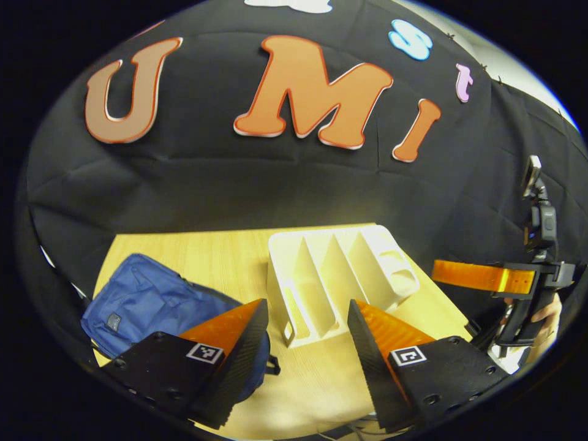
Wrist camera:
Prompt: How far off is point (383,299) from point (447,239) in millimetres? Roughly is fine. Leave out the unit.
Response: 897

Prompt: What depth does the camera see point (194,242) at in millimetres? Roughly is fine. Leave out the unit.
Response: 612

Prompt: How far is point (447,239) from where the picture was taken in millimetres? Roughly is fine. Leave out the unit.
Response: 939

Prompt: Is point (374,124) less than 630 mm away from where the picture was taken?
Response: Yes

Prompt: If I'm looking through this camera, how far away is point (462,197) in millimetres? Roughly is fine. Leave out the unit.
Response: 805

